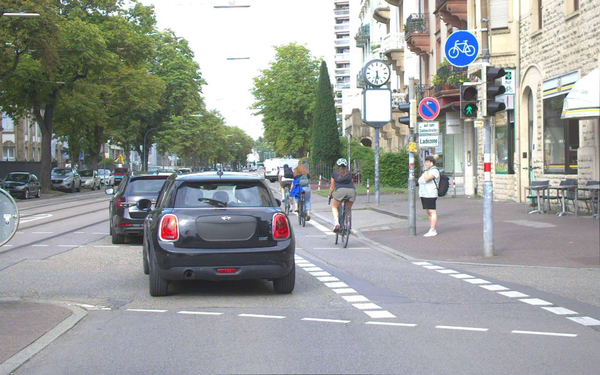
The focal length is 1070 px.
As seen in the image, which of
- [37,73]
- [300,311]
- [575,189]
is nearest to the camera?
[300,311]

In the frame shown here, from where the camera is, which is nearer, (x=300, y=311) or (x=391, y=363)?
(x=391, y=363)

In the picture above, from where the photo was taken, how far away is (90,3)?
63.2m

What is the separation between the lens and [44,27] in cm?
5084

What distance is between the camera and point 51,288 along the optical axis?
13.1m

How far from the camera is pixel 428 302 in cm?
1199

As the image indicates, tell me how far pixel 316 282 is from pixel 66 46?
146 ft

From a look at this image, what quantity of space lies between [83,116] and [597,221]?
183 feet

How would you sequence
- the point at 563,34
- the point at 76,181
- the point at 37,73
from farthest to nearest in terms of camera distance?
1. the point at 76,181
2. the point at 37,73
3. the point at 563,34

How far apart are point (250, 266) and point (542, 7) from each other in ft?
74.8

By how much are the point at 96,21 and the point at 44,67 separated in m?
7.46

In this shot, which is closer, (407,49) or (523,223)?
(523,223)

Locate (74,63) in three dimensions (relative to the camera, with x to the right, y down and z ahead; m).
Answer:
(-12.42, -6.61, 59.46)

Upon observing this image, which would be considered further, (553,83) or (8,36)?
(8,36)

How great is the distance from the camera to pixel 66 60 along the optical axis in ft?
189

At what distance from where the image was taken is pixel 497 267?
52.8 feet

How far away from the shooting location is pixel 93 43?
59.0 metres

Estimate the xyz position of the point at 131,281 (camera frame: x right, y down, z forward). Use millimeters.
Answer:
(-2184, 1272, 14000)

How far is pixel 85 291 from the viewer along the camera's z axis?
42.0 feet

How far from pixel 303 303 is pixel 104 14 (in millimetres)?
56237

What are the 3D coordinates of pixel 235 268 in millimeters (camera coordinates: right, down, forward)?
(-678, 923, 11667)

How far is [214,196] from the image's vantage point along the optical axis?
462 inches

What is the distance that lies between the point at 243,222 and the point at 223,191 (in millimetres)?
2746
